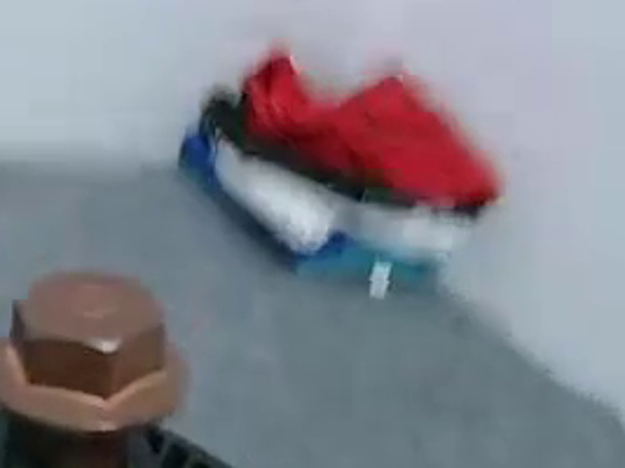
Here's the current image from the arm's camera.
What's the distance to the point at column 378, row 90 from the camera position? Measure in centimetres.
Roughly 81.4 cm.
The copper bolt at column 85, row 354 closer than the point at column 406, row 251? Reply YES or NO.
YES.
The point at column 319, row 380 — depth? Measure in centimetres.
Roughly 57.0 cm.
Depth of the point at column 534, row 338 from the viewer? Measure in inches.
Roughly 30.4 in.
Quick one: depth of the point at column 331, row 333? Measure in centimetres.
Roughly 62.8 cm.
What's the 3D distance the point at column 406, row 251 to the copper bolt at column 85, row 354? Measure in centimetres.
Roughly 65.8 cm.
